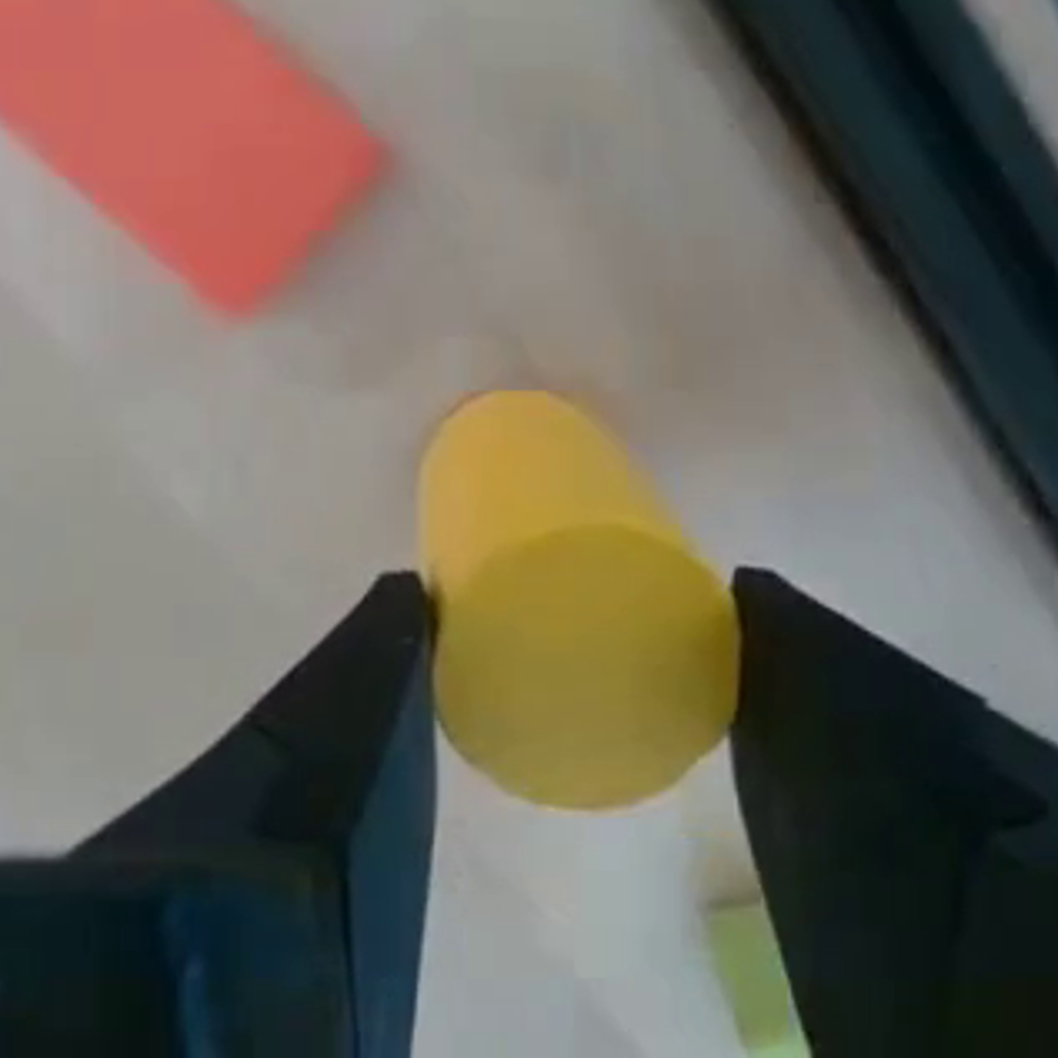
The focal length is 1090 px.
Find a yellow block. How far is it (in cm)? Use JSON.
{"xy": [589, 639], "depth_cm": 9.9}
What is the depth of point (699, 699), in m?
0.100
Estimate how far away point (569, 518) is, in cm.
10.0
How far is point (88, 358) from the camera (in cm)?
15.2
